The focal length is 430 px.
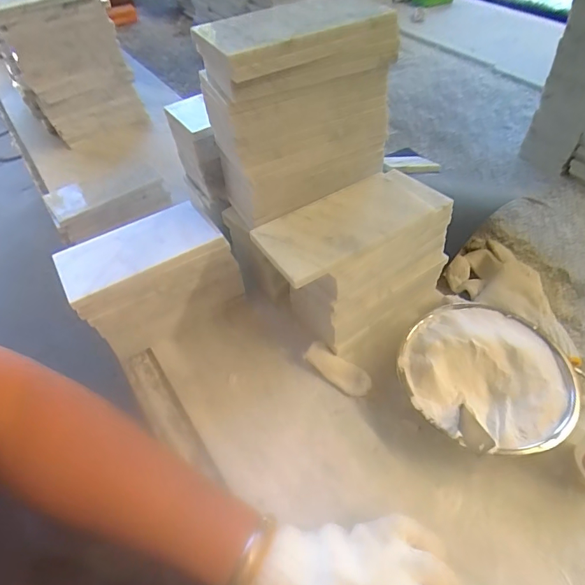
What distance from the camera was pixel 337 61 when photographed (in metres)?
0.360

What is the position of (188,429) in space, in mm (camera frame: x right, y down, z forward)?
(-99, 131, 414)

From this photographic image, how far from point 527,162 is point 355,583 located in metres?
0.624

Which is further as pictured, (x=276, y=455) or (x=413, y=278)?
(x=413, y=278)

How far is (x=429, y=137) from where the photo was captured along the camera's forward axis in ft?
2.396

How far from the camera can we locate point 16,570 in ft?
0.717

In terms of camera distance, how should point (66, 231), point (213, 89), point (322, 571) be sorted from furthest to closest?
point (66, 231)
point (213, 89)
point (322, 571)

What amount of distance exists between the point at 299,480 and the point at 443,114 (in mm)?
671

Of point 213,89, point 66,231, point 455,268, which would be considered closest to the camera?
point 213,89

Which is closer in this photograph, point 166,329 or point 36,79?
point 166,329

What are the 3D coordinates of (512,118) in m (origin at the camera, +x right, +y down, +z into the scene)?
(0.375, -0.297, 0.739)

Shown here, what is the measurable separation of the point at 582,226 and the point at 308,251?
1.376 ft

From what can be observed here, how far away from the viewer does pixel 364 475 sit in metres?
0.373

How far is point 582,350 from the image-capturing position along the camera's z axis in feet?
1.463

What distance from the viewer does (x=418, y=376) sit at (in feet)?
1.267

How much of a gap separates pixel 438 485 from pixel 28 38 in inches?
29.31

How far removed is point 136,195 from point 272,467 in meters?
0.430

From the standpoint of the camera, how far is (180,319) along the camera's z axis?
47.4 cm

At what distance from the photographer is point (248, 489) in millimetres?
367

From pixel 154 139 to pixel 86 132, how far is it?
0.107 metres

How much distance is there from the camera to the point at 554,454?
0.371 meters

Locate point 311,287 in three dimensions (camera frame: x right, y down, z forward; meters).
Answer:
(0.018, -0.005, 0.404)
